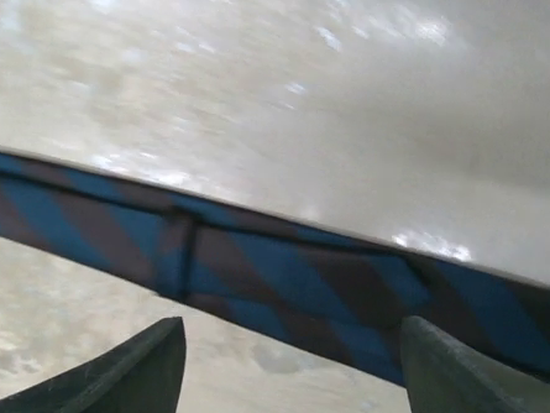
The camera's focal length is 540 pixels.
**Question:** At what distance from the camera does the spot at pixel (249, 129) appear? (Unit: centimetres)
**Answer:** 23.4

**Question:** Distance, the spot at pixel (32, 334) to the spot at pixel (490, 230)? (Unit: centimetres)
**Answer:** 26.6

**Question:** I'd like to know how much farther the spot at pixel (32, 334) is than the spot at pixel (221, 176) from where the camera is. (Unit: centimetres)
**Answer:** 8.0

